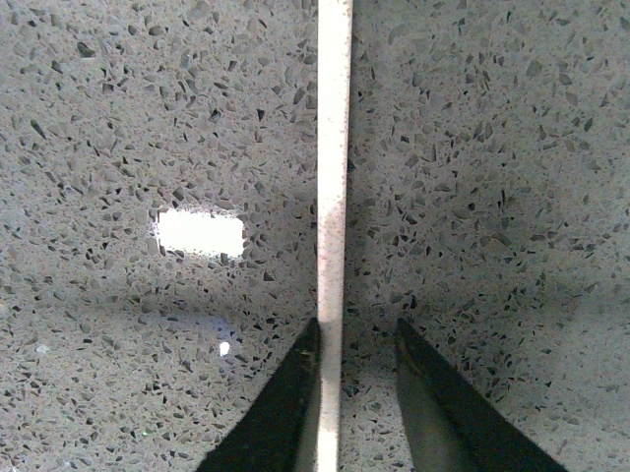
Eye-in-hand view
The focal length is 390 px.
Input: depth check: the point at (157, 347) beyond the point at (428, 70)? (yes/no)
Output: yes
Input: Is the point at (329, 376) more distant from the camera than 6 cm? (yes/no)
Output: yes
Input: What's the straight distance from the point at (65, 317) over to the point at (157, 347)? [cm] Just the number.
Output: 2.5
Input: In this photo, does the point at (383, 55) lie less than 20 cm from the point the shot was taken from? (yes/no)
Output: yes
Input: Please compute the straight-line distance between the point at (31, 391) and the point at (383, 55). [cm] Just the number.
Output: 12.9
Input: What is the distance between the camera and the point at (352, 91)? [cm] Just the number.
Output: 8.5
